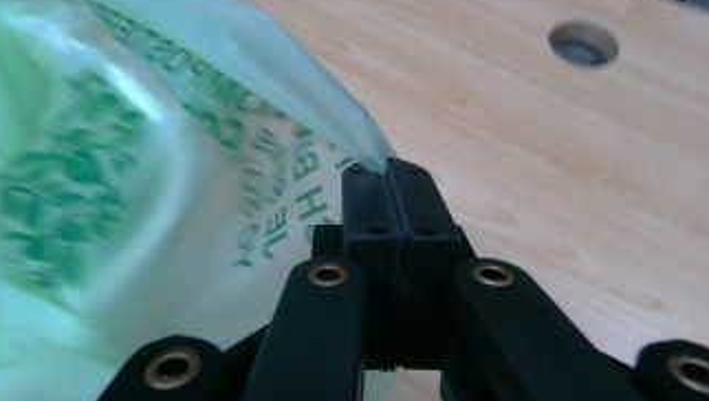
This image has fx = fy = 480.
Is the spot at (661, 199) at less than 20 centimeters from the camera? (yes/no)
no
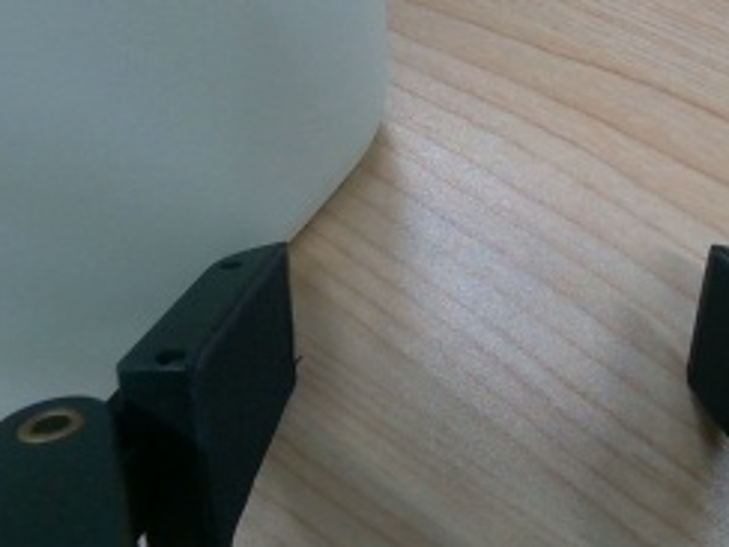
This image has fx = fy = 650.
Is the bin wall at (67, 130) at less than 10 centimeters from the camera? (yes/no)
yes
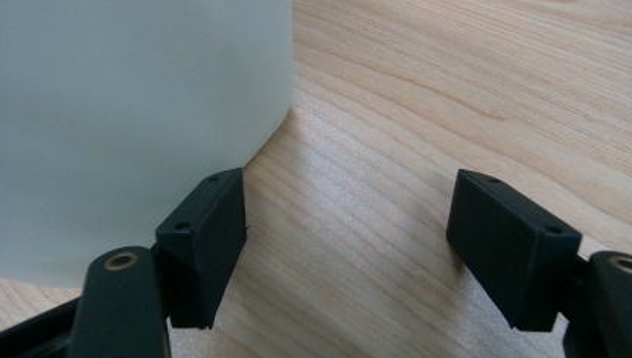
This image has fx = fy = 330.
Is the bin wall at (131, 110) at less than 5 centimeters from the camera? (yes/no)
no
